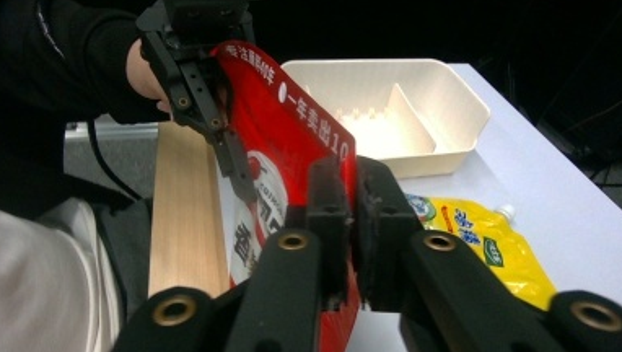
1. closer to camera: the white tray at column 422, row 98 or the point at column 166, row 183?
the point at column 166, row 183
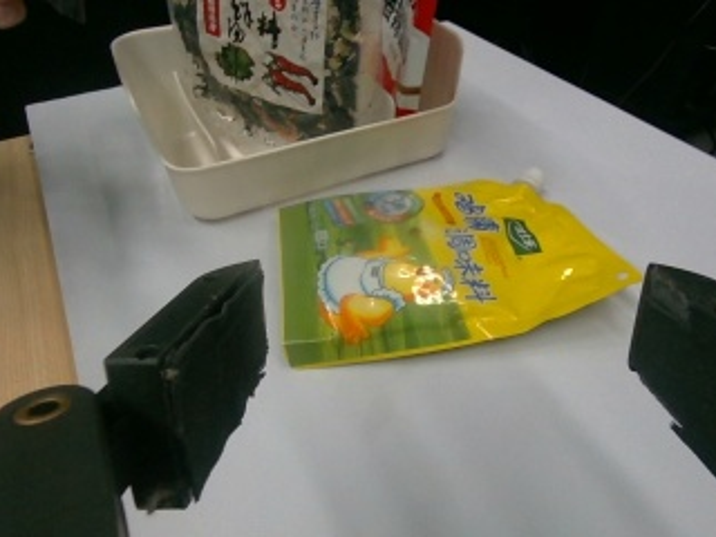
2. closer to camera: the point at column 477, row 112 or the cream tray at column 294, row 162?
the cream tray at column 294, row 162
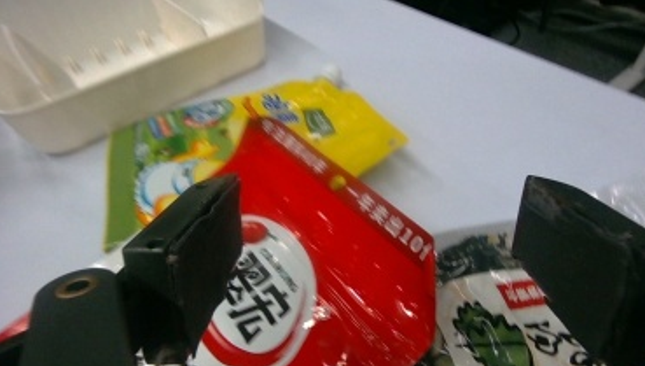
3. closer to camera: the dark seaweed packet at column 495, row 333 or the yellow-green pouch at column 207, row 132?
the dark seaweed packet
